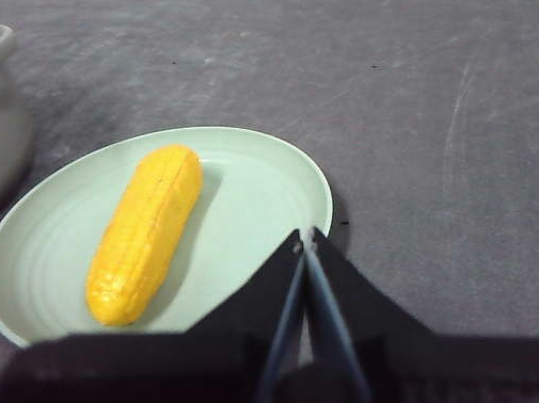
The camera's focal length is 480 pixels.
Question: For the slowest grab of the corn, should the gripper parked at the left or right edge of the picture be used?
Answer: right

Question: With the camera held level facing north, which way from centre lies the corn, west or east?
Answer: west

